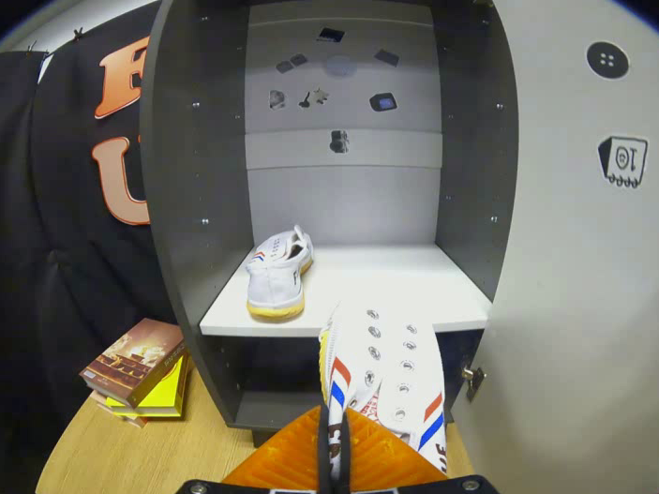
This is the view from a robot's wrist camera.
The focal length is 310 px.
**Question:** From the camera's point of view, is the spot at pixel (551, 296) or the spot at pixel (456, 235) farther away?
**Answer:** spot at pixel (456, 235)

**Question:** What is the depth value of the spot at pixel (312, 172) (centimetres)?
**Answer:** 50.9

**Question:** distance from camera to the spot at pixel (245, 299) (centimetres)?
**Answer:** 34.0

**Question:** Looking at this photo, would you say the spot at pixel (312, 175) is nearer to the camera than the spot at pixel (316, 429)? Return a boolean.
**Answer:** False

